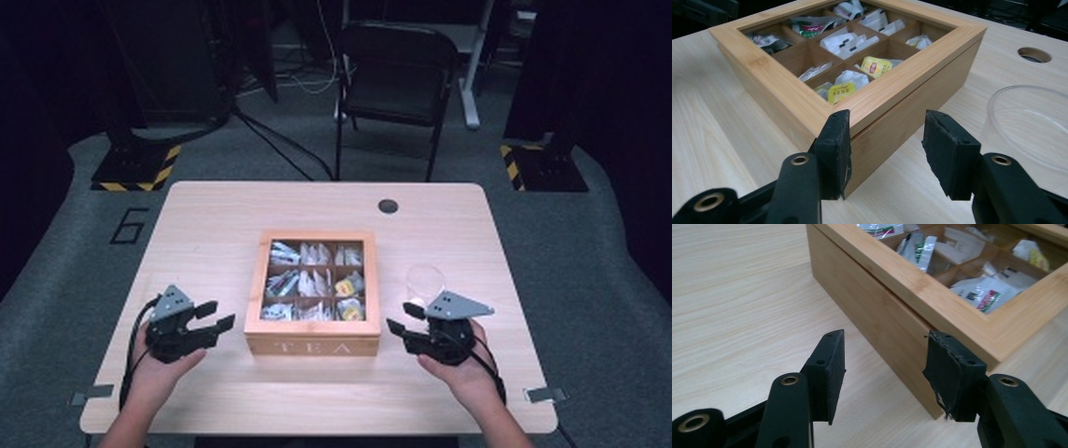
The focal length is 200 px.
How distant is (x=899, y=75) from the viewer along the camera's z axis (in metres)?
0.167

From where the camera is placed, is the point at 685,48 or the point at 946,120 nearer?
the point at 946,120

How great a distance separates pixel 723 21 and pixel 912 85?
256mm

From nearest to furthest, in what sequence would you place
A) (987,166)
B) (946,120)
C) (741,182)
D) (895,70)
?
(987,166) < (946,120) < (895,70) < (741,182)

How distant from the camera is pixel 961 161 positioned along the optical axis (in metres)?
0.069

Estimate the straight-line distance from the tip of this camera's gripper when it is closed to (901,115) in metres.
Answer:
0.072

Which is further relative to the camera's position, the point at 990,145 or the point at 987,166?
the point at 990,145

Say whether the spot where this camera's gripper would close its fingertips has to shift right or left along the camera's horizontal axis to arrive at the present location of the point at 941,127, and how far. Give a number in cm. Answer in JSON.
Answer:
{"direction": "right", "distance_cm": 1.9}

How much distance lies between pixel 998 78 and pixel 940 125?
0.283 meters

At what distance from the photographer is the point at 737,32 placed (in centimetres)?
22.6

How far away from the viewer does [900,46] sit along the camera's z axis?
233 mm

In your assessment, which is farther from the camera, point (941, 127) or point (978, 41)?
point (978, 41)

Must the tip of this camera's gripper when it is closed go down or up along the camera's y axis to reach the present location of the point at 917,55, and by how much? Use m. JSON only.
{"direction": "up", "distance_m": 0.059}

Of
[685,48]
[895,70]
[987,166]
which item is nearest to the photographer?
[987,166]

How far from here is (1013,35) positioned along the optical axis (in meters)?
0.394

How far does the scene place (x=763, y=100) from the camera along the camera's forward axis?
0.747 feet

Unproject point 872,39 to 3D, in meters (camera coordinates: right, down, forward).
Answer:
(0.003, -0.085, 0.240)

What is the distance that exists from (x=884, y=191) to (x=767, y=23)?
9.92 inches

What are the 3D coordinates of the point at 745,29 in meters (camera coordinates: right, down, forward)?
(-0.151, -0.100, 0.245)

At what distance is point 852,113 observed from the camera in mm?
139

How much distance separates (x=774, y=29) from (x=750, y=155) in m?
0.167

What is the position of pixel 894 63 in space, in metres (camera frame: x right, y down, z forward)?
(0.028, -0.054, 0.223)

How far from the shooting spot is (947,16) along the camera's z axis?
26.1 cm

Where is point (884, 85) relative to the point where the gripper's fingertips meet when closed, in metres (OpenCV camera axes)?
(0.003, -0.027, 0.046)

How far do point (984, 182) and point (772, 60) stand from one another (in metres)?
0.186

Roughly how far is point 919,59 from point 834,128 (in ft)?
0.432

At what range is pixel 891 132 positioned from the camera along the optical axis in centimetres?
18.5
